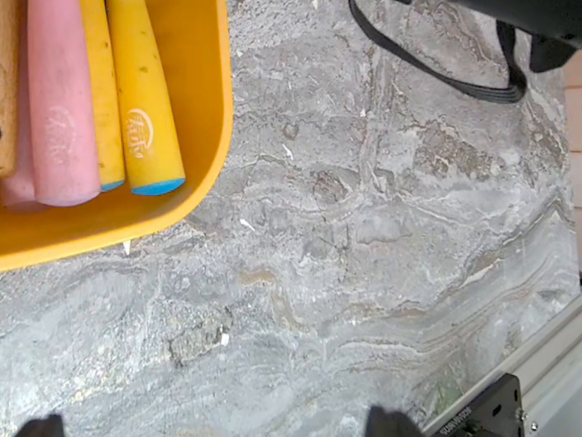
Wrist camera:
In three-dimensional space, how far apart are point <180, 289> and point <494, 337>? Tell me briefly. I'd say 355 mm.
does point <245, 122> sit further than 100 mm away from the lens Yes.
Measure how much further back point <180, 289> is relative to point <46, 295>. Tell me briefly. 54 mm.
